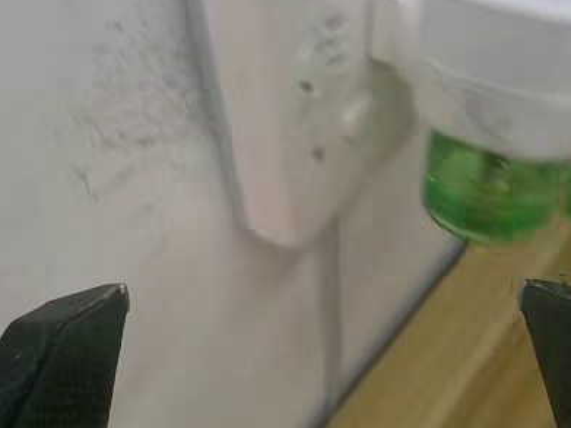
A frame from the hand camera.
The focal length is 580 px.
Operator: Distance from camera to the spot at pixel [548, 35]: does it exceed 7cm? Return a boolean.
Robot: True
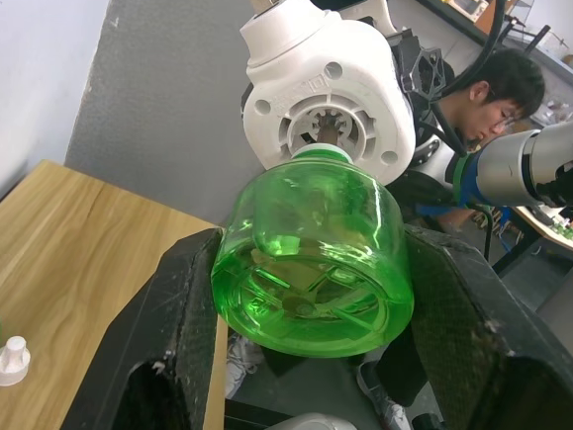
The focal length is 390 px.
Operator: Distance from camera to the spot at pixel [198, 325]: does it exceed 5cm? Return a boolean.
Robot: True
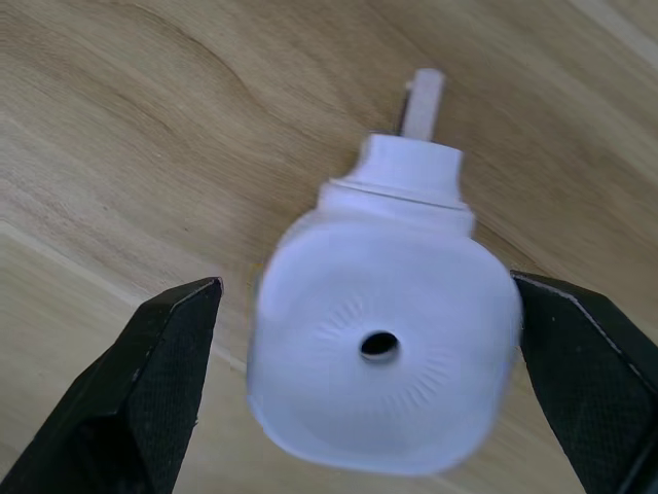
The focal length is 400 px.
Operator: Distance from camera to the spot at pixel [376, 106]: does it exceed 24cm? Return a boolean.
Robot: False
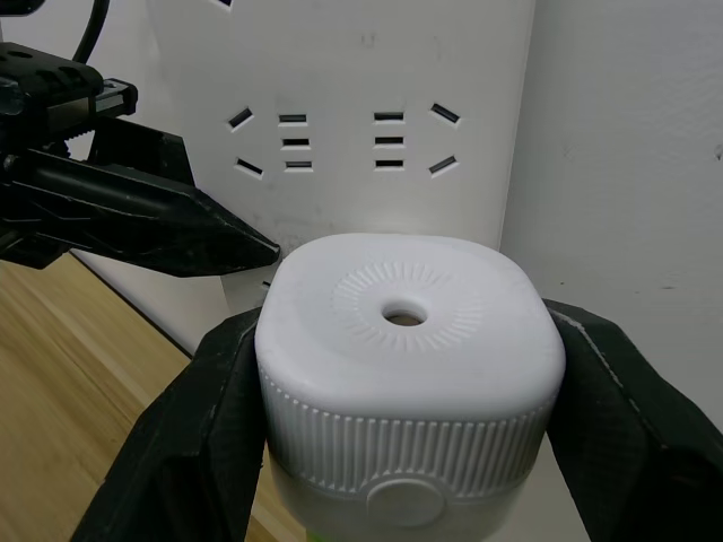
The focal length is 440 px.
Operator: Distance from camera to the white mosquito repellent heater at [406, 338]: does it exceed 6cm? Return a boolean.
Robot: True
